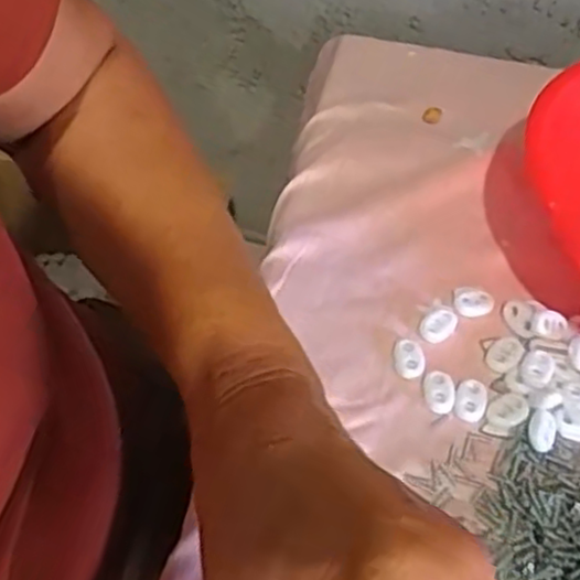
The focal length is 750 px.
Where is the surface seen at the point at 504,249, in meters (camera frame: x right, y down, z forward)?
(0.126, -0.025, 0.439)

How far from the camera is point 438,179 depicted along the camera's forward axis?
46.9 cm

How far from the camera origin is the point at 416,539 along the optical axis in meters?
0.210

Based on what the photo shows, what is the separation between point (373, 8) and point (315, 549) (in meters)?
0.712

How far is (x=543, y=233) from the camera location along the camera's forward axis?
44.3cm

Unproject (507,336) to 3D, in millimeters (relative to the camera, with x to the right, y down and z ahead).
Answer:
(115, 22, 400)

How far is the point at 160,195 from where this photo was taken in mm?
305

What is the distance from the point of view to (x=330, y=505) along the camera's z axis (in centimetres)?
22.5

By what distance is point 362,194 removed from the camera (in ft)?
1.500

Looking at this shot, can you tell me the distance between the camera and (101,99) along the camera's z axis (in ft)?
1.073

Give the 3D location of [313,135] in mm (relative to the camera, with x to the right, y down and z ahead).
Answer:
(16, -106, 498)

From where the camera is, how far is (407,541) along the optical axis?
0.210 metres

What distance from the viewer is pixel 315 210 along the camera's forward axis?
0.448 m
